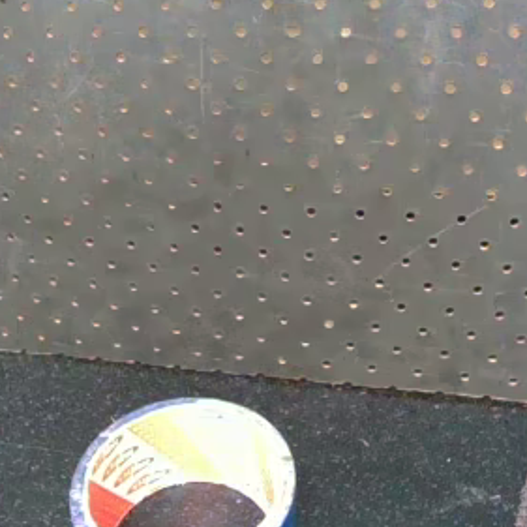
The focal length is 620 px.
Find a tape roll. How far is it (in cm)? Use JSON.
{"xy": [188, 441], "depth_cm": 29.1}
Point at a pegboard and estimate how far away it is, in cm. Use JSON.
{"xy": [462, 179], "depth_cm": 30.8}
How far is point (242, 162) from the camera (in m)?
0.331
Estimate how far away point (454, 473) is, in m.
0.305
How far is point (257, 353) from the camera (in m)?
0.372
